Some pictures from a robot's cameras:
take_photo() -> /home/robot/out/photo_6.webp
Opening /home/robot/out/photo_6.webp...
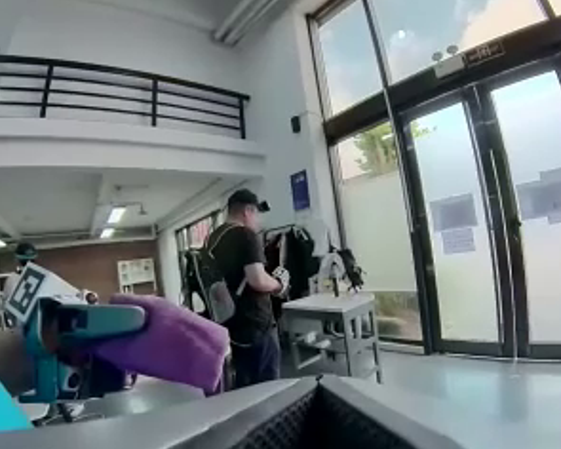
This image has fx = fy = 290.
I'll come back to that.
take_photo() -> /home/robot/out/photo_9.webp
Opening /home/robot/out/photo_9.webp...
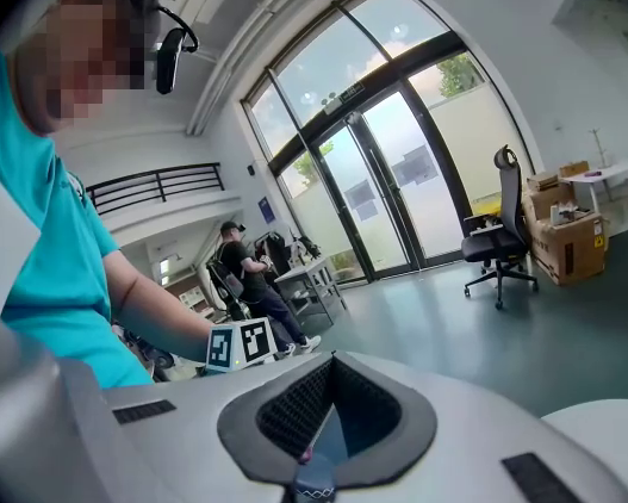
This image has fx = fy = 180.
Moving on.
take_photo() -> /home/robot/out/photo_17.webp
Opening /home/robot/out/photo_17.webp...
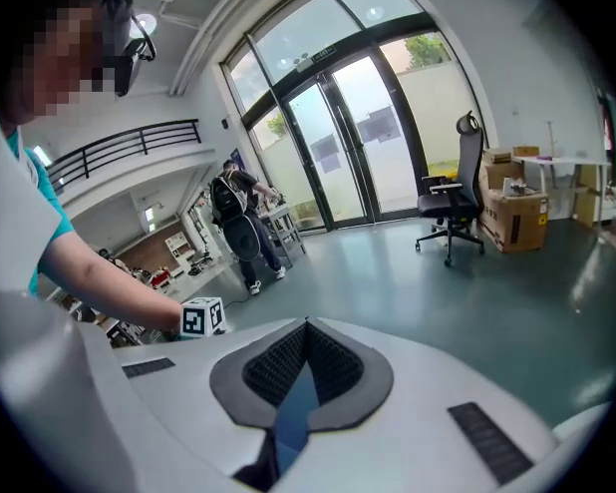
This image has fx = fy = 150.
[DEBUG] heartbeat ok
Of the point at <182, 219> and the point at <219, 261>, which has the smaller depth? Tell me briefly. The closer one is the point at <219, 261>.
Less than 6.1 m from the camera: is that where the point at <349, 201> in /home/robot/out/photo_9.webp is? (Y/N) Y.
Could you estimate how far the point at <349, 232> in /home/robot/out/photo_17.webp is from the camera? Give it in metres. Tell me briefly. Around 2.44 m.
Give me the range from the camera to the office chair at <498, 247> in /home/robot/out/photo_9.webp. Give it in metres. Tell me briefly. Maybe 0.92 m.
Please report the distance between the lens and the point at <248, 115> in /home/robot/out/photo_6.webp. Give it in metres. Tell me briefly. Somewhere near 4.38 m.
